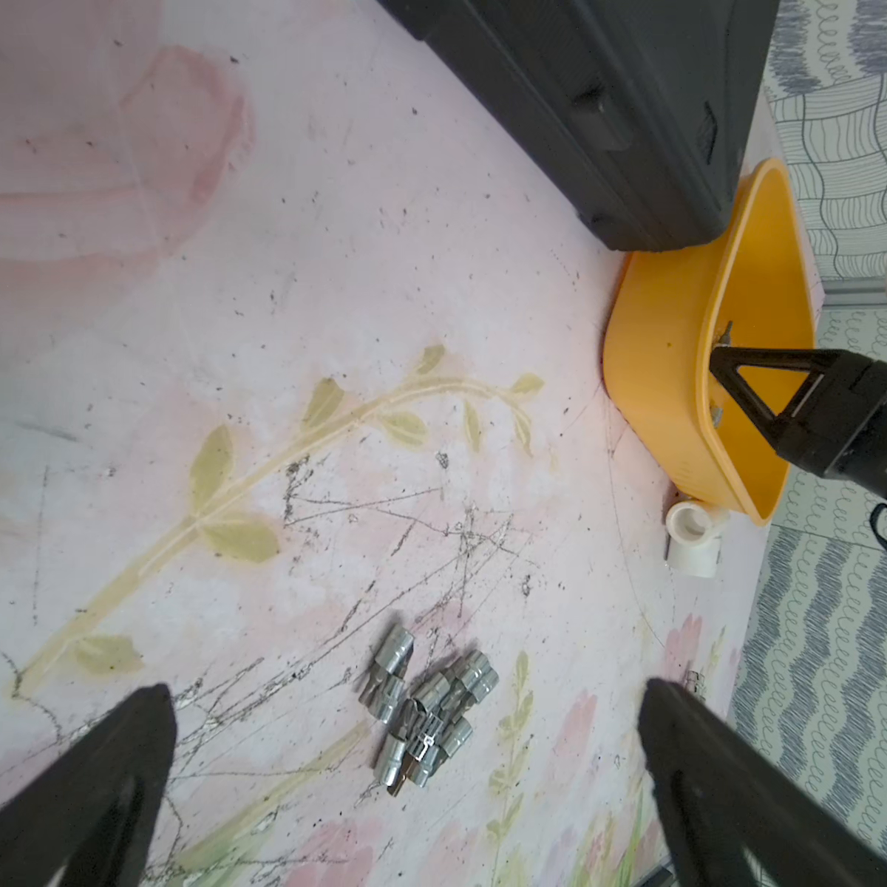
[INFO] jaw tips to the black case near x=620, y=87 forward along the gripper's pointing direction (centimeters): 15.3
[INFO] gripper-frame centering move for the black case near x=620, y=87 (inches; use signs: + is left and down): [-3.1, -4.4]
